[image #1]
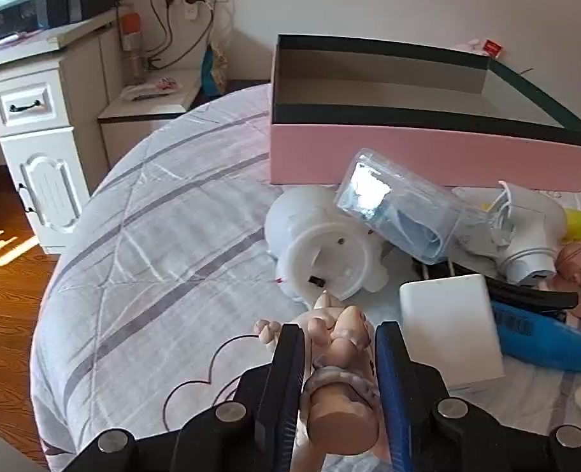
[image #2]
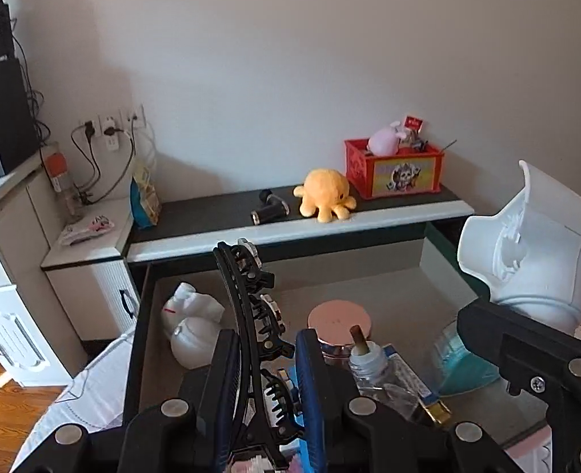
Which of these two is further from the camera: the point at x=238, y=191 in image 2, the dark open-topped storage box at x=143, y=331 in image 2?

That's the point at x=238, y=191 in image 2.

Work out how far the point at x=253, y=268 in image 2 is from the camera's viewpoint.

Approximately 0.130 metres.

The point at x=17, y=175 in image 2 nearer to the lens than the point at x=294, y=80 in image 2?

Yes

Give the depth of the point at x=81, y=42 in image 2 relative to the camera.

The depth is 0.912 metres.

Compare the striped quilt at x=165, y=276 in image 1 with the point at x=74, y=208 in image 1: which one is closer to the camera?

I'd say the striped quilt at x=165, y=276 in image 1.

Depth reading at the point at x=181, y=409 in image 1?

About 0.142 metres.

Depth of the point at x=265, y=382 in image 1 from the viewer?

It's 0.088 metres away.

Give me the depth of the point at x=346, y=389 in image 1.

Depth: 0.095 metres.

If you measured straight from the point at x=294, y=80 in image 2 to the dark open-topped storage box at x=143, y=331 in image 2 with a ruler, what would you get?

Estimated: 1.110 metres.

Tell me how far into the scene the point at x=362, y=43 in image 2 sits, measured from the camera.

Somewhere near 1.126 metres.

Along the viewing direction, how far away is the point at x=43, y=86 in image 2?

Roughly 0.942 metres from the viewpoint.

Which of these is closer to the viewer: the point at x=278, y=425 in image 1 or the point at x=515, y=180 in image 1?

It looks like the point at x=278, y=425 in image 1 is nearer.

